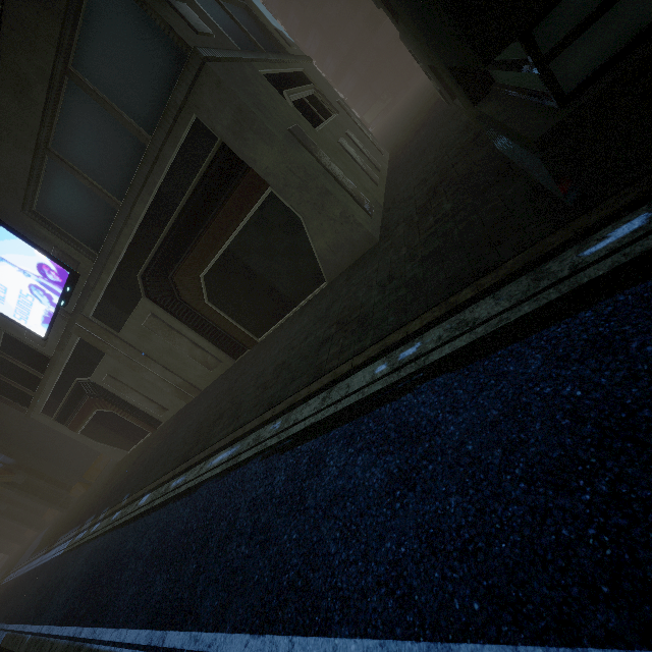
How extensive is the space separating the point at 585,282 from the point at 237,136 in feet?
27.6

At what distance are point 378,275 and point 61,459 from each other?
102 ft

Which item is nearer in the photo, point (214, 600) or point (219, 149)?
point (214, 600)

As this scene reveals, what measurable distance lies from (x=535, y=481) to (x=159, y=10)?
10.9 meters

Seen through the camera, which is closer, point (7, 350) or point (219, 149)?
point (219, 149)

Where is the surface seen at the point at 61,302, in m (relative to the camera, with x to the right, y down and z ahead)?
(-10.71, -0.97, 13.21)

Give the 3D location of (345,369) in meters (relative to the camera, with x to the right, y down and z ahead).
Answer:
(0.37, 0.81, 6.07)

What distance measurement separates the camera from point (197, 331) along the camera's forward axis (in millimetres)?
13344

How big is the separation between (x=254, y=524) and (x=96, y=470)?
96.4 ft

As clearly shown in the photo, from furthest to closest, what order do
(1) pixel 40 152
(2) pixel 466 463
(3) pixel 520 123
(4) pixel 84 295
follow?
1. (4) pixel 84 295
2. (1) pixel 40 152
3. (3) pixel 520 123
4. (2) pixel 466 463

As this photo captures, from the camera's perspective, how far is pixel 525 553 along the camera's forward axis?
90.9 inches

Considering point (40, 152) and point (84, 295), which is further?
point (84, 295)

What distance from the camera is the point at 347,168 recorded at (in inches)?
443

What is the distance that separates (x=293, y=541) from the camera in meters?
4.19

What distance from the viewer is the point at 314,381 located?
6.75 m

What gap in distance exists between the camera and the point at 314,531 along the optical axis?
4031 millimetres

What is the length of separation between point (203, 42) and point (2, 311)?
14348 millimetres

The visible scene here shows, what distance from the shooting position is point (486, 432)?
3.13 meters

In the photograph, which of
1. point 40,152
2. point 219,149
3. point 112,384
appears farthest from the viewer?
point 112,384

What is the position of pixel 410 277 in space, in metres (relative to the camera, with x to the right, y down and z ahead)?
(1.65, -0.95, 6.42)

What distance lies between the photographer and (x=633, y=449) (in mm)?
2223

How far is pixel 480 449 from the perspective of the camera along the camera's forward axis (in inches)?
121

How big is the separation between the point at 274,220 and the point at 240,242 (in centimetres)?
145
